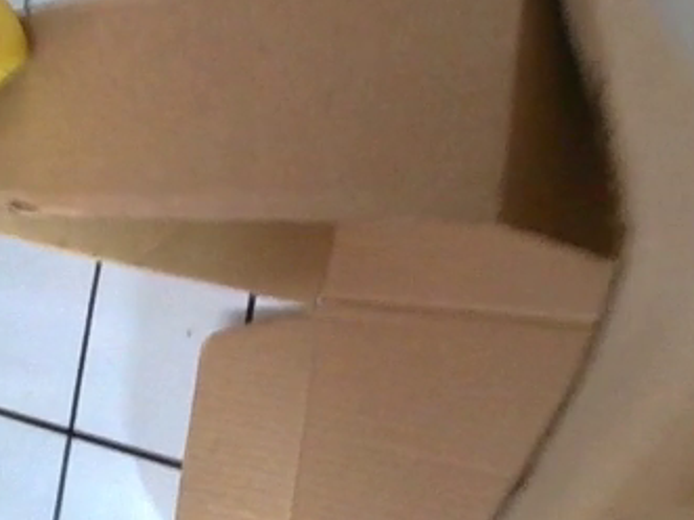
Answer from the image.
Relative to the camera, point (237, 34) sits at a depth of 15.2 cm.
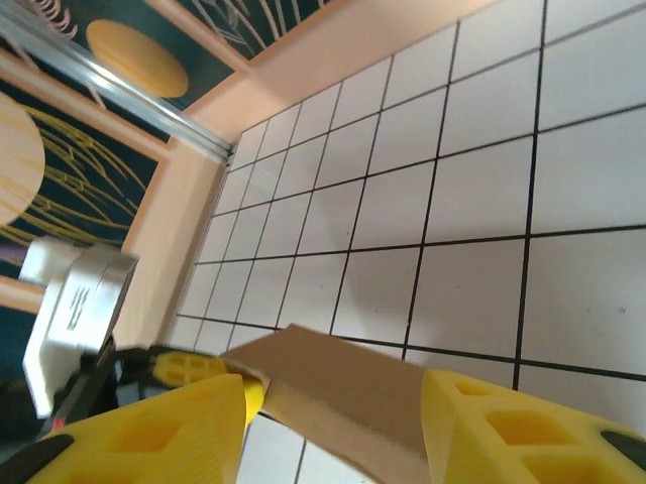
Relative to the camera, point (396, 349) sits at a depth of 36.9 cm.
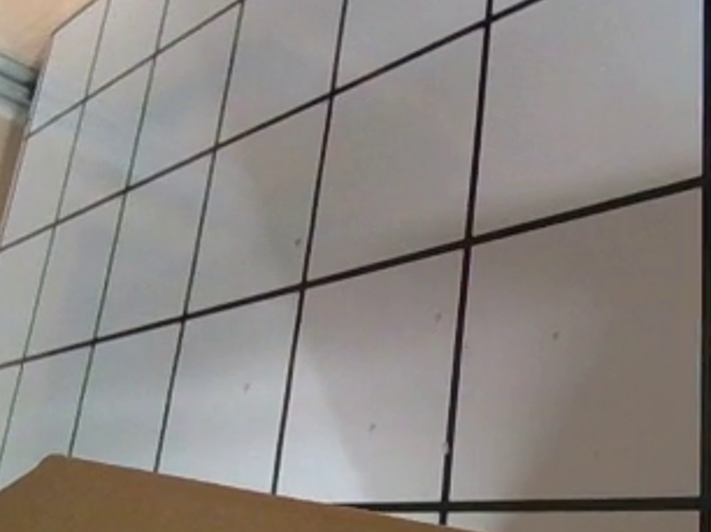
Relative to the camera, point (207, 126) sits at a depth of 54.7 cm.
